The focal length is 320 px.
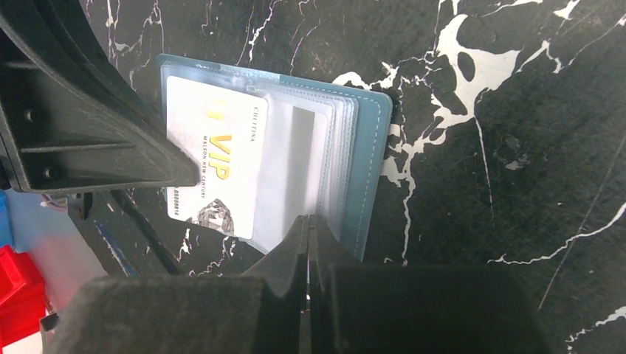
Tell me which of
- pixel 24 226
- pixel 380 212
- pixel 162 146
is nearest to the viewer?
pixel 380 212

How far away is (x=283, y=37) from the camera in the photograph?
0.494 feet

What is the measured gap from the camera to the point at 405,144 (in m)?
0.129

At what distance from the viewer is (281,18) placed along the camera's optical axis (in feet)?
0.488

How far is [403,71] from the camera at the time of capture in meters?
0.122

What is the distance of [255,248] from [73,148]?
112 mm

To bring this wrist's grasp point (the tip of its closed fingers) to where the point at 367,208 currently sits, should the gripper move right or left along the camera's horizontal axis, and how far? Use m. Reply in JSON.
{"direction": "right", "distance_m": 0.026}

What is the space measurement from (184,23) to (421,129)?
156mm

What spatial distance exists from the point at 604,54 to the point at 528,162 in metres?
0.035

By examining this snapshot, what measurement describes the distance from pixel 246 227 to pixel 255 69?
0.087m

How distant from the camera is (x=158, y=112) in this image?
0.232m

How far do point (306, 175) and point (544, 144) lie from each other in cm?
9.0

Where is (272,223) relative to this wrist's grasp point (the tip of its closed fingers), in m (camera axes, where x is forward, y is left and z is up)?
(0.021, 0.020, -0.004)

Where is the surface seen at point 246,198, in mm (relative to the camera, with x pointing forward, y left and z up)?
(175, 37, -10)

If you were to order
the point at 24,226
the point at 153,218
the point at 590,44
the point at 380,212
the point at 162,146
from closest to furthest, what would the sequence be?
the point at 590,44, the point at 380,212, the point at 162,146, the point at 153,218, the point at 24,226

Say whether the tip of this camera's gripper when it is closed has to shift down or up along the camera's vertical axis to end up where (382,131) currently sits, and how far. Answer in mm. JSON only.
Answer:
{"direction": "up", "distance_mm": 39}

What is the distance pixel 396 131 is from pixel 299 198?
5.4cm

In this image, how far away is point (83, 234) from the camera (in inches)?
16.25

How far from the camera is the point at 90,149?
16.1cm

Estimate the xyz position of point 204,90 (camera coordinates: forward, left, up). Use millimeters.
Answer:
(170, 58, 48)

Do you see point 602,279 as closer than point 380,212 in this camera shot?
Yes

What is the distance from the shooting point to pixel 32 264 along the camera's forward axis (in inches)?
26.01

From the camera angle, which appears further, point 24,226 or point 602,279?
point 24,226

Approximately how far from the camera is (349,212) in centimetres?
14.6

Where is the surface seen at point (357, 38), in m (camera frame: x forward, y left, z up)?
(0.130, -0.018, 0.058)

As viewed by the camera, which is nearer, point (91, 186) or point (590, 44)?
point (590, 44)

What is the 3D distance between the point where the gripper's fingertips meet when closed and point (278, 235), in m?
0.029
